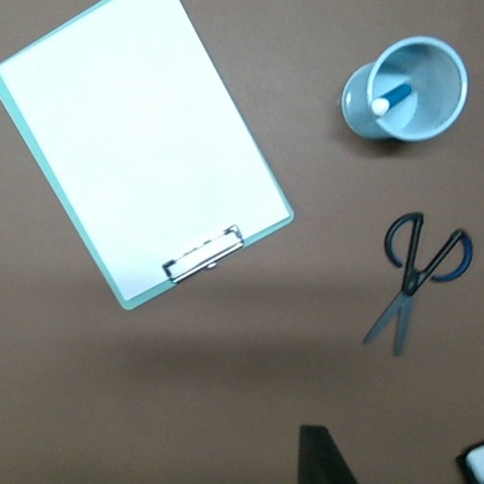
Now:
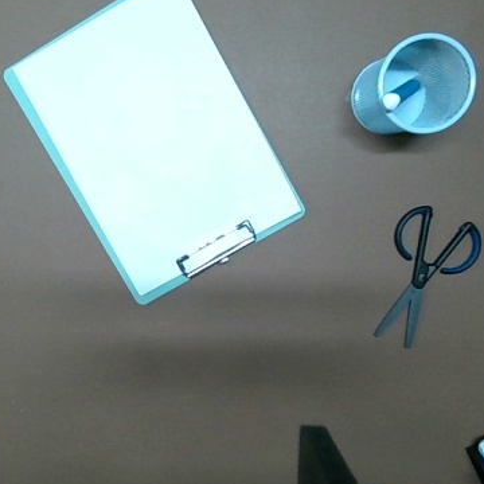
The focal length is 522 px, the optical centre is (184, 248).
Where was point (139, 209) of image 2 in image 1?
[125, 212]
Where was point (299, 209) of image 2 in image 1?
[287, 214]
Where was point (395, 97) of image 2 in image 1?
[385, 103]
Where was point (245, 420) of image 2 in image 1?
[232, 427]
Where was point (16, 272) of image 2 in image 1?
[0, 275]
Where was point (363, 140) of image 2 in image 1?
[354, 144]
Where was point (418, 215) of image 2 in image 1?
[409, 222]
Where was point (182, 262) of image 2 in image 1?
[168, 267]
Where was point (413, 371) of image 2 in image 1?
[402, 380]
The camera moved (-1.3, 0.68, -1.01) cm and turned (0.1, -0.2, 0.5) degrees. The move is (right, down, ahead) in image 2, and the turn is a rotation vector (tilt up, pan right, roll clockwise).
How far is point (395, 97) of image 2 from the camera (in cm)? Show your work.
Same point in image 1: (385, 103)
Lens distortion: small
Without the rotation = (385, 103) rotated by (-0.1, 0.2, -0.5) degrees = (386, 102)
Disparity in x = 386 − 395 = -9 px, too small to triangulate
Estimated depth ≈ 46.3 cm
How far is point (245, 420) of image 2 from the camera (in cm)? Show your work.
Same point in image 1: (232, 427)
Lens distortion: small
Without the rotation = (232, 427) rotated by (-0.1, 0.2, -0.5) degrees = (235, 428)
Disparity in x = 235 − 245 = -10 px
Pixels from centre = 235 − 184 = 51 px
Depth = (focal length × move right − pixels from centre × move ahead) / disparity = (522 × (-1.3) − 51 × (-1.01)) / (-10) = (-678.6 − (-51.51)) / (-10) = -627.09 / (-10) = 62.7 cm
